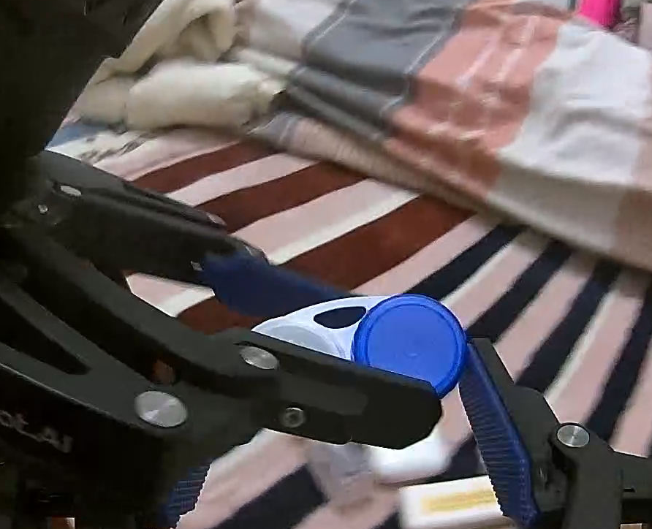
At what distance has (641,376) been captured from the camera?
34.4 cm

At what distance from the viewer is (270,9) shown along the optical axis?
691mm

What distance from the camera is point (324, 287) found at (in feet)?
0.472

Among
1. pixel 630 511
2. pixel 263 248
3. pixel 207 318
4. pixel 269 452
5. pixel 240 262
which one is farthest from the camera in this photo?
pixel 263 248

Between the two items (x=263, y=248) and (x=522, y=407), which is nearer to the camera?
(x=522, y=407)

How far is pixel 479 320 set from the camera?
411mm

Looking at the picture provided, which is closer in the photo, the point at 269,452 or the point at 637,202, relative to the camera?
the point at 269,452

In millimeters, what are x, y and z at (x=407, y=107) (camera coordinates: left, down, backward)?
(-110, -212, -579)

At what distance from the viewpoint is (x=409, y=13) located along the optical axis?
24.78 inches

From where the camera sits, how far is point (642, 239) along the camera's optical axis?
0.418 m

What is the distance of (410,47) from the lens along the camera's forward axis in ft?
1.979

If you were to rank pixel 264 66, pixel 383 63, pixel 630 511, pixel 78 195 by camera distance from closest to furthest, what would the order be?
pixel 630 511 < pixel 78 195 < pixel 383 63 < pixel 264 66

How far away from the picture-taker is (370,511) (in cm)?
26.2

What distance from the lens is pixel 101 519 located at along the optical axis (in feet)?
0.187

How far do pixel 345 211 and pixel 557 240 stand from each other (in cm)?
27.8

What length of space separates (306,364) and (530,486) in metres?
0.051

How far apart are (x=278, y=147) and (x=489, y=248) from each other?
34.9 centimetres

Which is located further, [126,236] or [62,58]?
[126,236]

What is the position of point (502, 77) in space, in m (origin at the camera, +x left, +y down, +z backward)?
(-0.237, -0.248, -0.534)

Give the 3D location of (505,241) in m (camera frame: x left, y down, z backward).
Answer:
(-0.219, -0.026, -0.522)

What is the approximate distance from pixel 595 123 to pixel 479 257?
0.729ft

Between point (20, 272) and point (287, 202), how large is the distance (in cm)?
48.7

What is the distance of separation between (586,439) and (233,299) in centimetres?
10.7
